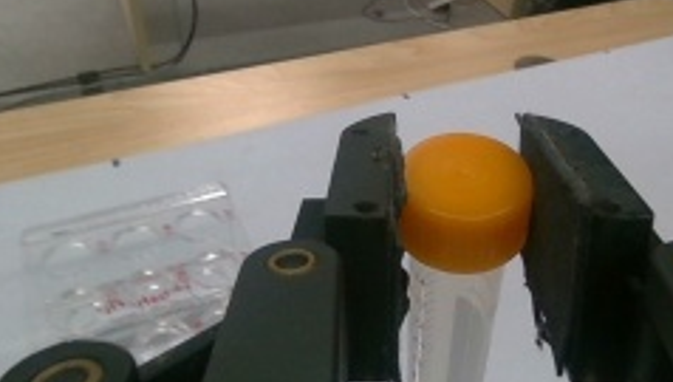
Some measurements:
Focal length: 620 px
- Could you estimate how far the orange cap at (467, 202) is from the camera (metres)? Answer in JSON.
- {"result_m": 0.095}
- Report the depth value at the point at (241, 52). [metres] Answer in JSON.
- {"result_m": 1.724}
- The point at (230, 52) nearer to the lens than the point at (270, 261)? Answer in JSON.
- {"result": false}
